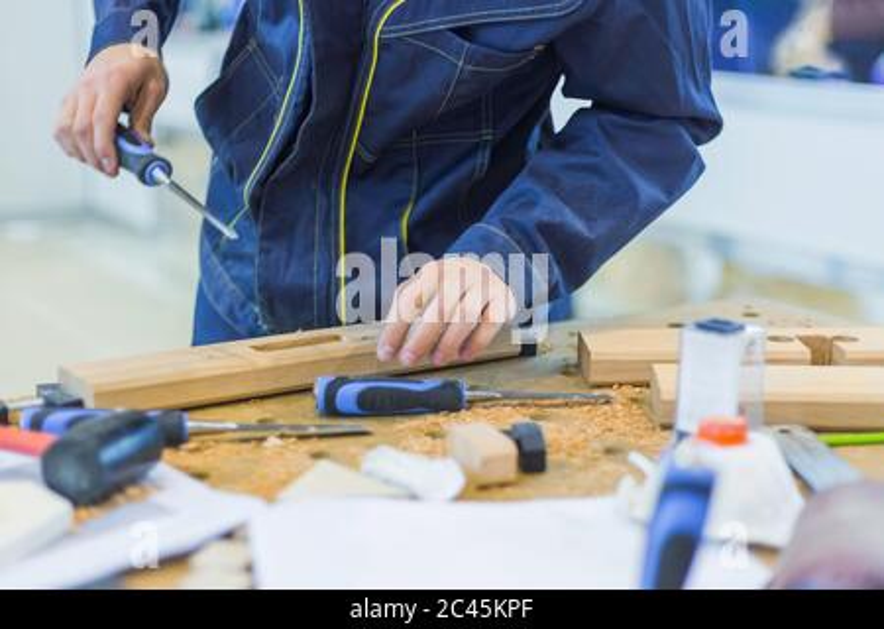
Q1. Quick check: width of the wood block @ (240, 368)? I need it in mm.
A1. ~41 millimeters.

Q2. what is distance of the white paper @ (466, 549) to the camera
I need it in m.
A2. ~1.121 meters.

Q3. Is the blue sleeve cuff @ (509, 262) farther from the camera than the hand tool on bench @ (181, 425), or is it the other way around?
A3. The blue sleeve cuff.

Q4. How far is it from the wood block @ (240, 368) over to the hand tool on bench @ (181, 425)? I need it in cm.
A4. ~12.8 centimeters.

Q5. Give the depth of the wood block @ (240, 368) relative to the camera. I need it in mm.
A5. ~1379 millimeters.

